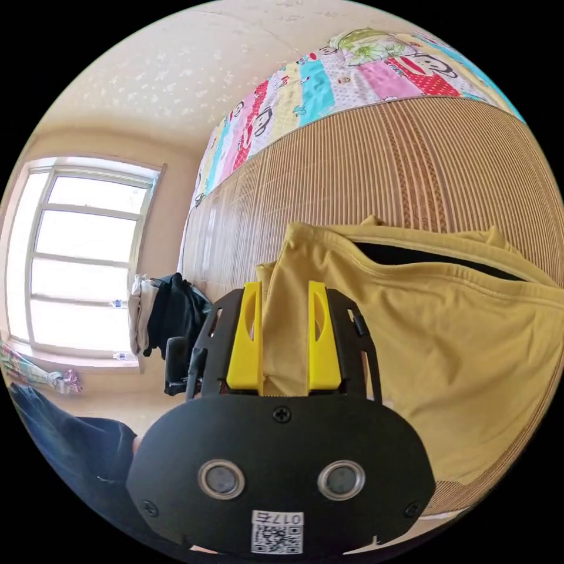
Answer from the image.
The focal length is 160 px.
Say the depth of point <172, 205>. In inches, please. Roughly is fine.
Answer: 44in
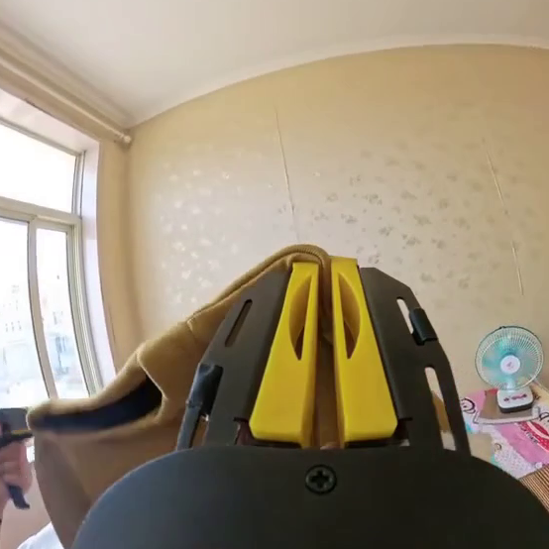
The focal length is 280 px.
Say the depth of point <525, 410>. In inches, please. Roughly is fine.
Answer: 37in
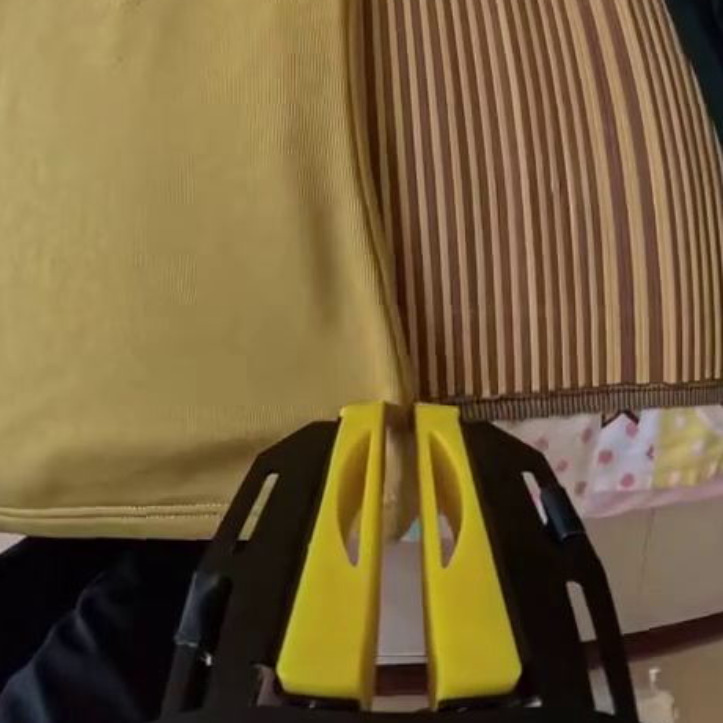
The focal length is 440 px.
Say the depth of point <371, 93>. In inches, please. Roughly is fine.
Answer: 7in
